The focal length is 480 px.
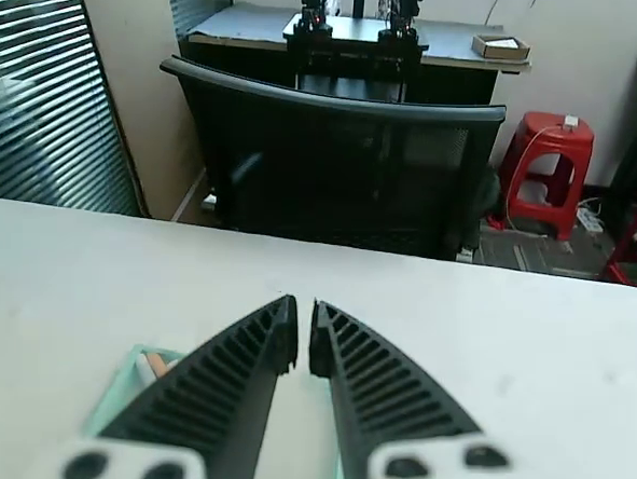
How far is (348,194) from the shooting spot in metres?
0.75

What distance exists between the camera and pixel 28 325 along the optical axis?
1.673 feet

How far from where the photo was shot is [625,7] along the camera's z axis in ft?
6.15

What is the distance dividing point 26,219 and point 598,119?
7.404ft

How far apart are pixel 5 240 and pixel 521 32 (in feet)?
6.62

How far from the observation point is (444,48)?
164.5 cm

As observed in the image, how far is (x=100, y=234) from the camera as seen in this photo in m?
0.64

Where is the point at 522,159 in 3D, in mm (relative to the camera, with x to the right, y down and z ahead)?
(800, -316, 1896)

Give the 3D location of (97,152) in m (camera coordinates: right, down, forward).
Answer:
(-0.568, -0.223, 1.263)

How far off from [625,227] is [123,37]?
1980mm

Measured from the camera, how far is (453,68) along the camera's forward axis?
1743mm

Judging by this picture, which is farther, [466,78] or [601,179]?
[601,179]

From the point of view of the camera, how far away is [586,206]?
7.285ft

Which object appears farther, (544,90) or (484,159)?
(544,90)

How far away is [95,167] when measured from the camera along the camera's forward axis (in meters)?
1.27

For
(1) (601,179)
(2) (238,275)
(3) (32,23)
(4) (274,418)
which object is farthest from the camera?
(1) (601,179)

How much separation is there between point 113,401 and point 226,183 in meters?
0.44
